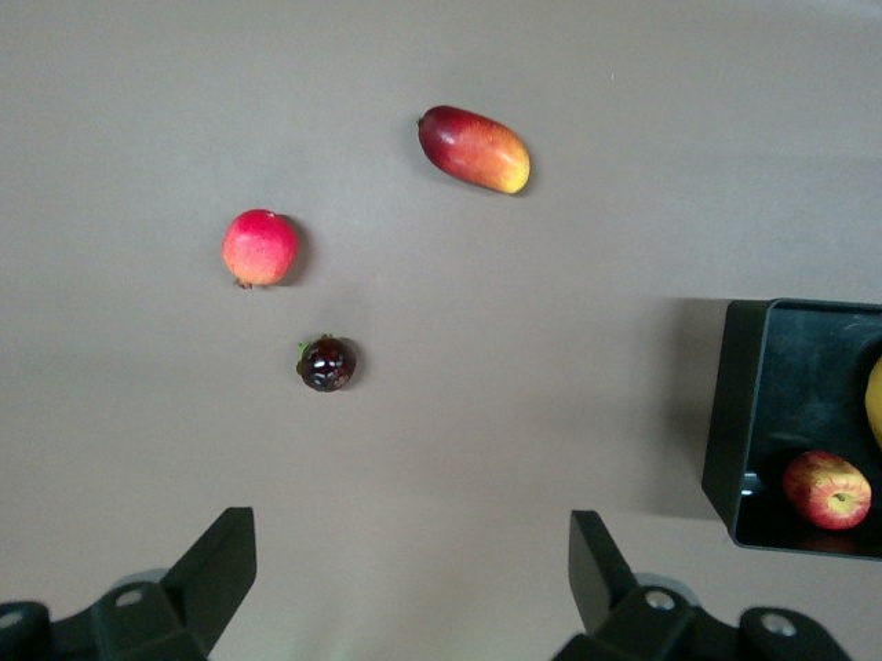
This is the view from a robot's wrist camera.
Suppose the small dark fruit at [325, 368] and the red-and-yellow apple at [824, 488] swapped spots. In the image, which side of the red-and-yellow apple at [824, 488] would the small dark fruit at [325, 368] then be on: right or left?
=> right
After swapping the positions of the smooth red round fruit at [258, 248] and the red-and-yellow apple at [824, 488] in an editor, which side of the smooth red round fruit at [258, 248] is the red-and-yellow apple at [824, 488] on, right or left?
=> left
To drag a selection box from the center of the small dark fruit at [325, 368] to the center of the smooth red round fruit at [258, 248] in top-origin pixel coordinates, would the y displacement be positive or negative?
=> negative
